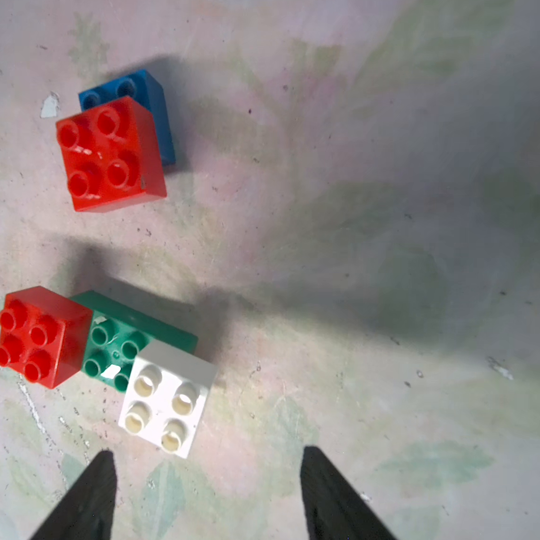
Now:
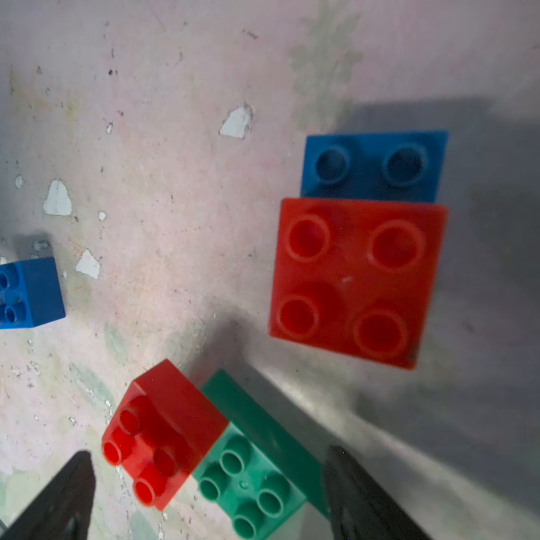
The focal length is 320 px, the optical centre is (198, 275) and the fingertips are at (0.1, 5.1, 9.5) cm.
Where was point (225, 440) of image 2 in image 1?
[95, 326]
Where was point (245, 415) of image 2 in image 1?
[108, 307]
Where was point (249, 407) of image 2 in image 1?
[113, 305]
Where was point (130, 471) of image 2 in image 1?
[19, 362]
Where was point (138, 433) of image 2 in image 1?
[17, 328]
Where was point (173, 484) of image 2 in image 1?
[58, 366]
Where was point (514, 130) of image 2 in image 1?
[194, 67]
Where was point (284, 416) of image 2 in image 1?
[140, 303]
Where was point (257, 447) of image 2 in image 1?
[117, 319]
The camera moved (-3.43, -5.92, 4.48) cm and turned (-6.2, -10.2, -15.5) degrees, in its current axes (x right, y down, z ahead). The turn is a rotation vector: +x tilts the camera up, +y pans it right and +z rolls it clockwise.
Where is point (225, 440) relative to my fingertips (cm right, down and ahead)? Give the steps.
Match in image 1: (95, 326)
Lens distortion: small
Without the rotation = (95, 326) rotated by (6.2, 10.2, 15.5) degrees = (150, 269)
Shift in y = 269 - 440 = -171 px
Pixels from centre = 269 - 275 = -6 px
Depth = (focal length * move down - pixels from centre * move ahead) / shift = (320 * (-5.92) - (-6) * 4.48) / (-171) = (-1894.4 - (-26.88)) / (-171) = -1867.52 / (-171) = 10.9 cm
Right of the camera ≈ 0.9 cm
Down from the camera ≈ 5.2 cm
From the fingertips = (right, down, depth) - fingertips = (0.9, 5.2, 10.9) - (0.1, 5.1, 9.5) = (0.8, 0.1, 1.4) cm
Between the fingers? maybe
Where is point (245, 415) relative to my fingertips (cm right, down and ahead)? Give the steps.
Match in image 1: (108, 307)
Lens distortion: small
Without the rotation = (108, 307) rotated by (6.2, 10.2, 15.5) degrees = (166, 255)
Shift in y = 255 - 415 = -160 px
Pixels from centre = 255 - 275 = -20 px
Depth = (focal length * move down - pixels from centre * move ahead) / shift = (320 * (-5.92) - (-20) * 4.48) / (-160) = (-1894.4 - (-89.6)) / (-160) = -1804.8 / (-160) = 11.3 cm
Right of the camera ≈ 1.6 cm
Down from the camera ≈ 4.6 cm
From the fingertips = (right, down, depth) - fingertips = (1.6, 4.6, 11.3) - (0.1, 5.1, 9.5) = (1.5, -0.5, 1.8) cm
Between the fingers? no
